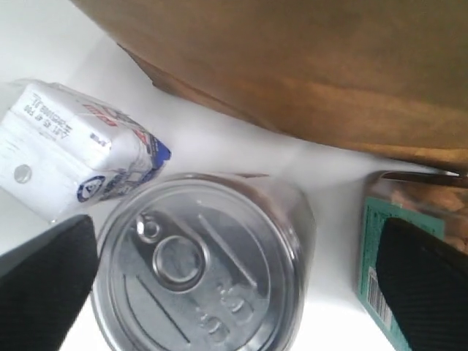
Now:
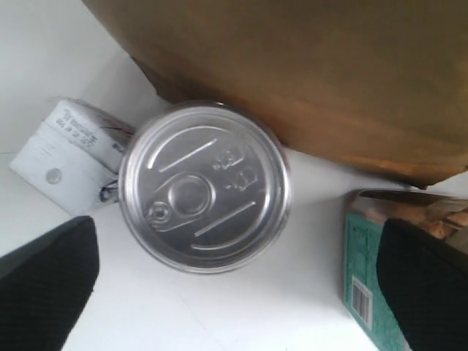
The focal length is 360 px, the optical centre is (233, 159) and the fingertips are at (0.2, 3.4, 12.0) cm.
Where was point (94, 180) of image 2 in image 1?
[70, 177]
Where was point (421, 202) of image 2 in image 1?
[458, 186]
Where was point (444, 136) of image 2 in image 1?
out of view
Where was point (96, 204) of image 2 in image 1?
[74, 205]
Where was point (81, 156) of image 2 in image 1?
[53, 149]
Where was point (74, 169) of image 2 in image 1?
[46, 165]
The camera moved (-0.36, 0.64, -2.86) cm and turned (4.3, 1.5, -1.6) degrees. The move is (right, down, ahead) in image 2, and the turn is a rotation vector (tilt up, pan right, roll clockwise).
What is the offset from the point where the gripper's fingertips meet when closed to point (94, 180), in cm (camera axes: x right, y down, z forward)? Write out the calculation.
Match in image 1: (70, 177)
Lens distortion: small
Without the rotation = (70, 177) rotated by (-4.3, -1.5, 1.6) degrees = (57, 200)
Parallax in x = 57 − 94 = -37 px
Pixels from centre = 57 − 233 = -176 px
Depth = (focal length × move right − pixels from centre × move ahead) / parallax = (360 × (-0.36) − (-176) × (-2.86)) / (-37) = (-129.6 − 503.36) / (-37) = -632.96 / (-37) = 17.1 cm
Right of the camera = (x − centre x) × depth / focal length = (94 − 233) × 17.1 / 360 = -6.6 cm
Down from the camera = (y − centre y) × depth / focal length = (180 − 159) × 17.1 / 360 = 1.0 cm
Offset = (right, down, depth) − fingertips = (-6.6, 1.0, 17.1) − (0.2, 3.4, 12.0) = (-6.8, -2.4, 5.1) cm
Is that point where the fingertips would close? no
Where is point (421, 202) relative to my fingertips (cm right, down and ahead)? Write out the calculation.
Match in image 1: (458, 186)
Lens distortion: small
Without the rotation = (458, 186) rotated by (-4.3, -1.5, 1.6) degrees = (446, 219)
Parallax in x = 446 − 421 = 25 px
Pixels from centre = 446 − 233 = 213 px
Depth = (focal length × move right − pixels from centre × move ahead) / parallax = (360 × (-0.36) − 213 × (-2.86)) / 25 = (-129.6 − (-609.18)) / 25 = 479.58 / 25 = 19.2 cm
Right of the camera = (x − centre x) × depth / focal length = (421 − 233) × 19.2 / 360 = 10.0 cm
Down from the camera = (y − centre y) × depth / focal length = (202 − 159) × 19.2 / 360 = 2.3 cm
Offset = (right, down, depth) − fingertips = (10.0, 2.3, 19.2) − (0.2, 3.4, 12.0) = (9.8, -1.1, 7.2) cm
Is that point where the fingertips would close? no
